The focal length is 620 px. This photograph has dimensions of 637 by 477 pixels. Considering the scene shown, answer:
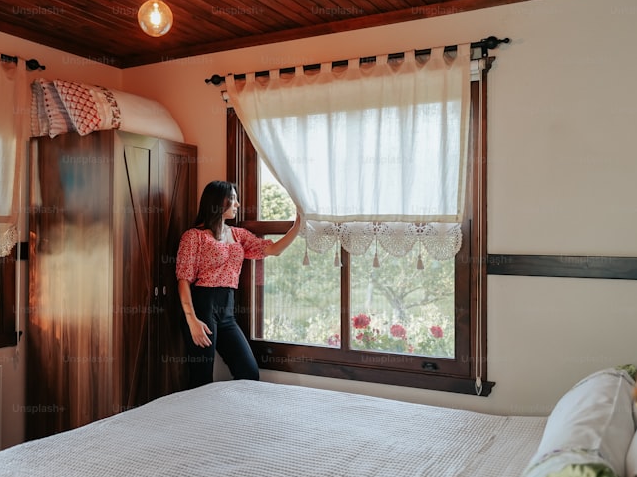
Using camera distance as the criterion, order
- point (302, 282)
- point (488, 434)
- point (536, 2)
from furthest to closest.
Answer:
point (302, 282) → point (536, 2) → point (488, 434)

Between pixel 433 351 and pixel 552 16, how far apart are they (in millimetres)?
1777

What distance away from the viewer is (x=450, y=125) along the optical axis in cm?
318

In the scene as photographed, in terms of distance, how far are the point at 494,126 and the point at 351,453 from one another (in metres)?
1.80

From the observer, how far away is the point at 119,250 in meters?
3.36

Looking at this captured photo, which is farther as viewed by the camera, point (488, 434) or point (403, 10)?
point (403, 10)

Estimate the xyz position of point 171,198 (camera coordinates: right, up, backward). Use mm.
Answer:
(-897, 244, -3751)

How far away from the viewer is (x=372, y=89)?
11.0 ft

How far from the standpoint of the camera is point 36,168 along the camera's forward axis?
3.57 m

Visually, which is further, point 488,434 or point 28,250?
point 28,250

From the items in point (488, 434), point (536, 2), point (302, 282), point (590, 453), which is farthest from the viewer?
point (302, 282)

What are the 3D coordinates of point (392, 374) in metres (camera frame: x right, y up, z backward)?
(0.40, -0.74, -3.42)

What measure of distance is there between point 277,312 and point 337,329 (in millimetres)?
416

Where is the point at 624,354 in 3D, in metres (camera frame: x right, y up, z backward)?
(1.39, -0.53, -2.91)

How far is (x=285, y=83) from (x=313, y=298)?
49.8 inches

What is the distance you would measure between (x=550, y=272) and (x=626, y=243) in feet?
1.15

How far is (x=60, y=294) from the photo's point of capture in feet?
11.4

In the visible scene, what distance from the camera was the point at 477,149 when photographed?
3190 mm

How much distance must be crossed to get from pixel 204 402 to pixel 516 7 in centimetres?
242

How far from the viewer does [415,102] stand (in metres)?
3.23

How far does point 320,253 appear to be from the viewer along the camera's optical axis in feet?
11.7

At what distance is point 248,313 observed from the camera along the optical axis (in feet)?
12.6
